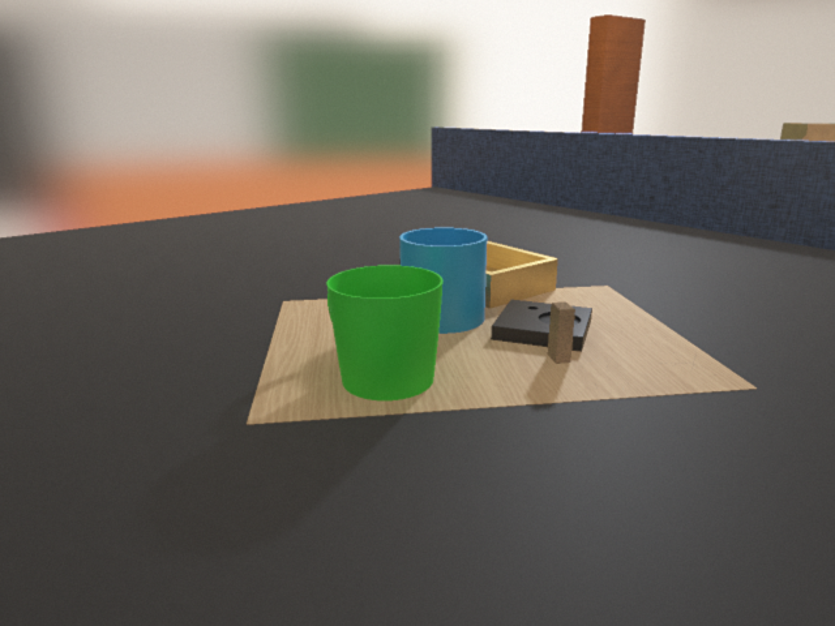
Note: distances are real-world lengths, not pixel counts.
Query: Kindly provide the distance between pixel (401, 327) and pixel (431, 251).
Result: 149 mm
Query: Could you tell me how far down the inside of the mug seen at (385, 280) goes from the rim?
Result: 80 mm
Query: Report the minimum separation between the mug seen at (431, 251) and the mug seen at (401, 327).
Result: 65 mm
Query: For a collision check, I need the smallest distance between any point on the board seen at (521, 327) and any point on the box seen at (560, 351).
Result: 11 mm
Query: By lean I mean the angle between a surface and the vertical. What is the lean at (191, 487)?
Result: 90 degrees
